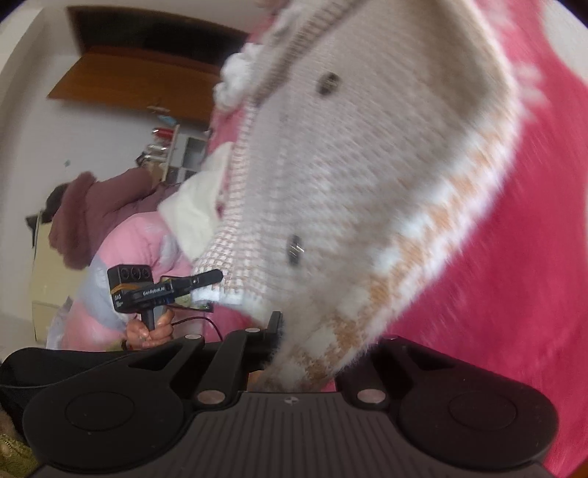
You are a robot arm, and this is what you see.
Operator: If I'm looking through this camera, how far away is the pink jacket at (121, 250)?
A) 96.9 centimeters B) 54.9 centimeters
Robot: B
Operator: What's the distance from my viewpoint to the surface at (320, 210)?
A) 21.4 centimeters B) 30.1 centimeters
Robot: A
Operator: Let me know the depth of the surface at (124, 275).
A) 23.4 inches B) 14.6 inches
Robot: B
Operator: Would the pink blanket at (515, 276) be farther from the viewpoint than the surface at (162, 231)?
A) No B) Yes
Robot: A
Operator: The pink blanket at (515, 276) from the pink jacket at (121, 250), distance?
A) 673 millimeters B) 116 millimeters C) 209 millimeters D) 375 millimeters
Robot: A
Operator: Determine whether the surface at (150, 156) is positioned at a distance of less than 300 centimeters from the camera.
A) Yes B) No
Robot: A
